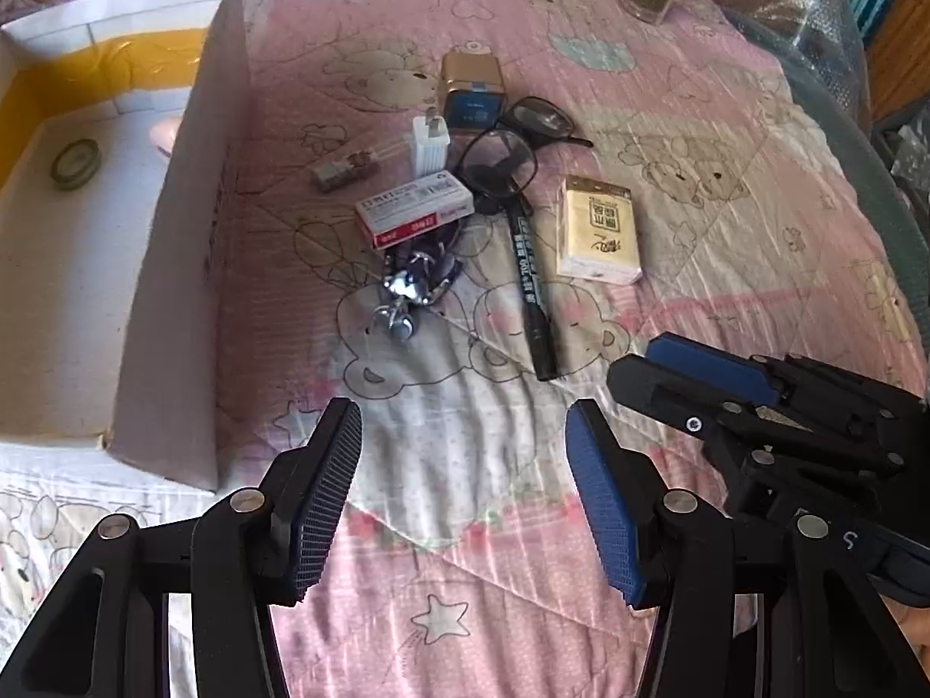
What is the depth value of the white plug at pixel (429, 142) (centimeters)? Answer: 30.2 cm
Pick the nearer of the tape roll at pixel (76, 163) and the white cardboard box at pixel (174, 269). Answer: the white cardboard box
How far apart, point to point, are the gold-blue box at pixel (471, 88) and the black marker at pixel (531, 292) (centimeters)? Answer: 16.0 cm
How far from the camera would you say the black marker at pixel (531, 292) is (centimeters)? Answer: 29.5 cm
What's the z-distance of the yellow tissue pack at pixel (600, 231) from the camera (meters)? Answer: 0.311 m
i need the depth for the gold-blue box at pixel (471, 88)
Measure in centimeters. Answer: 33.3 cm
